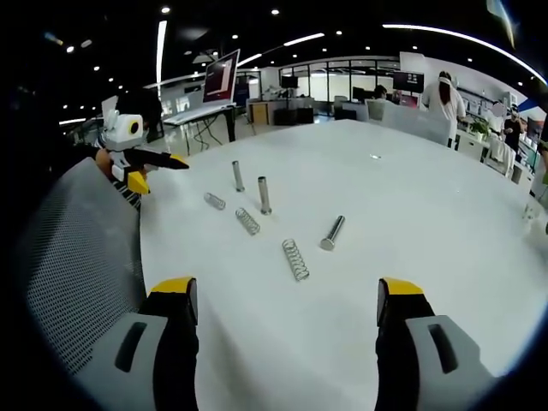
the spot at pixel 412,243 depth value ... 0.196 meters
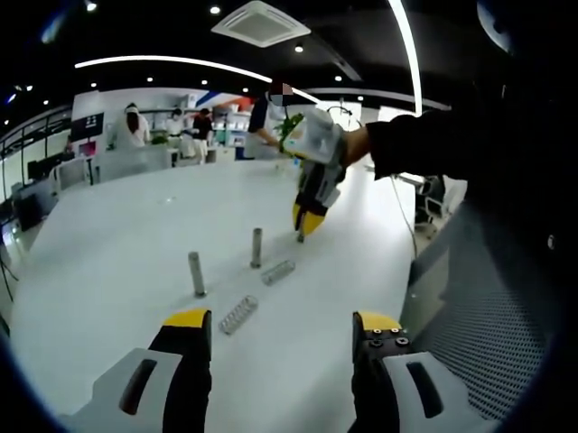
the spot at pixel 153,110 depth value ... 3.172 meters
